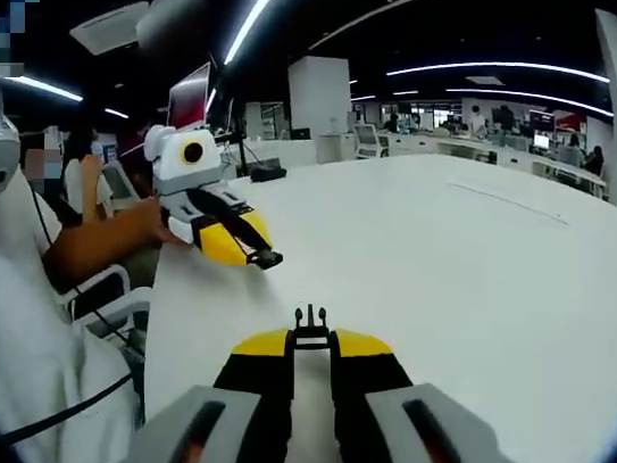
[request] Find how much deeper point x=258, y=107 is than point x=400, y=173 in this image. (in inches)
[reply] 196.8 inches
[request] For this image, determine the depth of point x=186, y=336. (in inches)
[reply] 5.7 inches
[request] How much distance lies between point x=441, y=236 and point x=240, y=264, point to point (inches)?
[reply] 9.1 inches
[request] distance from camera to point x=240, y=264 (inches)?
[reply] 7.4 inches
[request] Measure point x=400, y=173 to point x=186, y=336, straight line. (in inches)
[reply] 24.6 inches
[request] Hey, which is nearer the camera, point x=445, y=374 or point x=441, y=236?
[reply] Point x=445, y=374
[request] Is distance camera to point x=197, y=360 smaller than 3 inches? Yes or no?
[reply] No
